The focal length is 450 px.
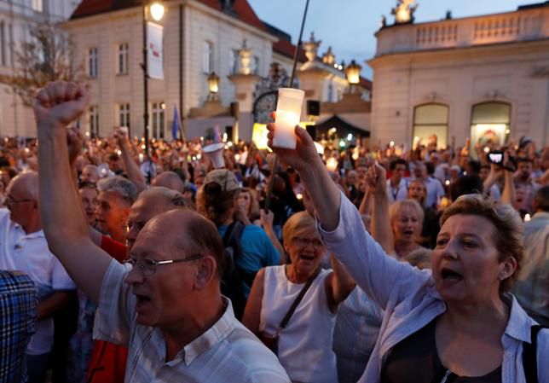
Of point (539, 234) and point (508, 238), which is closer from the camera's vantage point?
point (508, 238)

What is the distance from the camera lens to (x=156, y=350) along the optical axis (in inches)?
62.7

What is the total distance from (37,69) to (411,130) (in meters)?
24.6

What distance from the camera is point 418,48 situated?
1714 centimetres

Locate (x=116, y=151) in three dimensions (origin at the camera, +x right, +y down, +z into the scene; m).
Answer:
(-3.91, -0.99, 11.08)

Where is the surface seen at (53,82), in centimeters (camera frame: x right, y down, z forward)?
(-91, -45, 185)

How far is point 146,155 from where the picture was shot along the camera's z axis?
1044 centimetres

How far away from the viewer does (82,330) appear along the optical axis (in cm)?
273

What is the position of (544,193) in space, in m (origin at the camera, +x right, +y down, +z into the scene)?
(2.12, 0.01, 3.53)

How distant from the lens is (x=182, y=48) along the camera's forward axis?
89.6 ft

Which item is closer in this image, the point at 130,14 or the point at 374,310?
the point at 374,310

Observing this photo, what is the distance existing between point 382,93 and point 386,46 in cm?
181

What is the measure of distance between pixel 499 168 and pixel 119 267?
532cm

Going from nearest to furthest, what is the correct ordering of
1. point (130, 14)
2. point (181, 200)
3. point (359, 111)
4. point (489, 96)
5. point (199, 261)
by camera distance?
point (199, 261), point (181, 200), point (489, 96), point (359, 111), point (130, 14)

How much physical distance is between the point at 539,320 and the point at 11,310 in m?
3.08

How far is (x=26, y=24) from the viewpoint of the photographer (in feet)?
122

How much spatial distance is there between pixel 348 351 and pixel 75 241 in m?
1.70

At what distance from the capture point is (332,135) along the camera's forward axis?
54.1 feet

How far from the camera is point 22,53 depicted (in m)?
36.7

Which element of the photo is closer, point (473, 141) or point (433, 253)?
point (433, 253)

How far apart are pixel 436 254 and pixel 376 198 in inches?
32.9

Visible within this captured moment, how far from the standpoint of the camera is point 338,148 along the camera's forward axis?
44.0ft

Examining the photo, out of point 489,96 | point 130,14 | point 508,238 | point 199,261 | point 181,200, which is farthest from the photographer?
point 130,14
